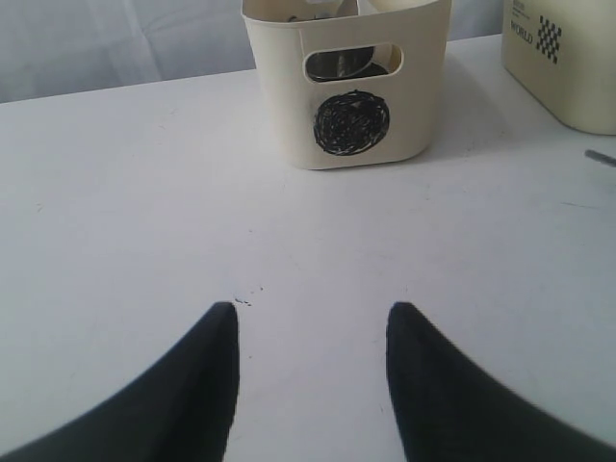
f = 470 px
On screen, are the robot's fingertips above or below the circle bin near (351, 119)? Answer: below
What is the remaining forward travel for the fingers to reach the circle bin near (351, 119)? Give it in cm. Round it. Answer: 31 centimeters
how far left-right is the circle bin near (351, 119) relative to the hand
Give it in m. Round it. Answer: right by 0.04 meters
